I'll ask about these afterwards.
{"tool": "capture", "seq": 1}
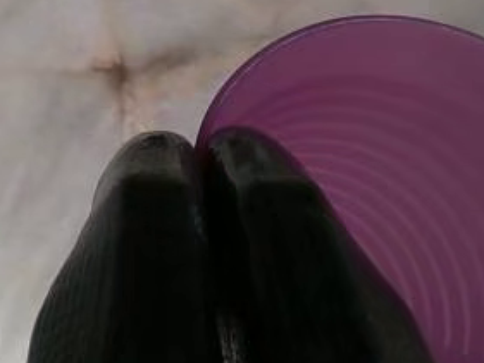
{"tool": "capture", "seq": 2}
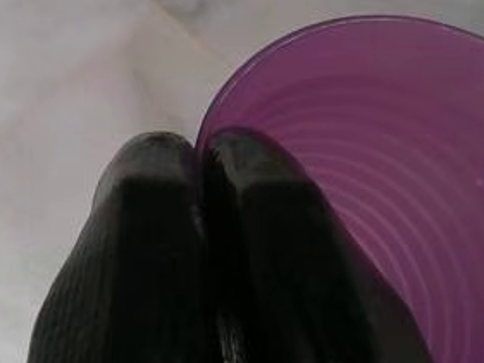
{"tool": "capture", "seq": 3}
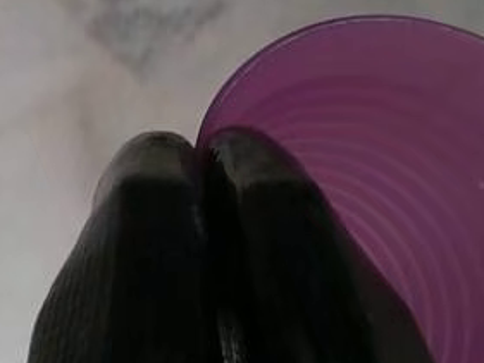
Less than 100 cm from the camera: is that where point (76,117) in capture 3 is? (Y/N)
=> Y
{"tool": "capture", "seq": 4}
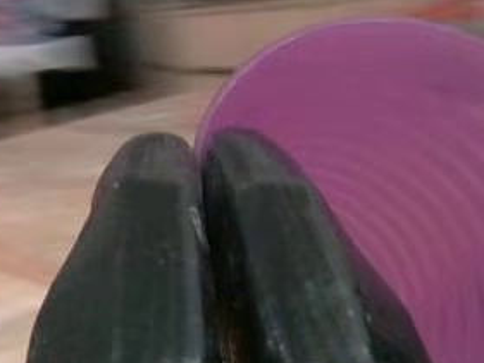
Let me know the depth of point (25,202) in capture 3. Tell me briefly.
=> The depth at point (25,202) in capture 3 is 67.1 cm.
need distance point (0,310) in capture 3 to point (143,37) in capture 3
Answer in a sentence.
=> The straight-line distance between point (0,310) in capture 3 and point (143,37) in capture 3 is 30.1 cm.
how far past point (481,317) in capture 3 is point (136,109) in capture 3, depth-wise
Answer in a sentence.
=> Taking point (481,317) in capture 3 as the reference, point (136,109) in capture 3 is farther away by 53.6 cm.
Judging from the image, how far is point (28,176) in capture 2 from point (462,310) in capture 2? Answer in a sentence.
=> distance from point (28,176) in capture 2 to point (462,310) in capture 2 is roughly 59.0 cm
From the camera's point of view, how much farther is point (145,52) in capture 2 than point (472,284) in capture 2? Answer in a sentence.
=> From the viewpoint, point (145,52) in capture 2 is farther than point (472,284) in capture 2 by approximately 54.3 cm.
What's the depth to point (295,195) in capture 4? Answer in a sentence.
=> From the lens, point (295,195) in capture 4 is about 7.3 cm away.
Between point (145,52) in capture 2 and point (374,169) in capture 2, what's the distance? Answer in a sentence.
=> The distance from point (145,52) in capture 2 to point (374,169) in capture 2 is 56.6 cm.
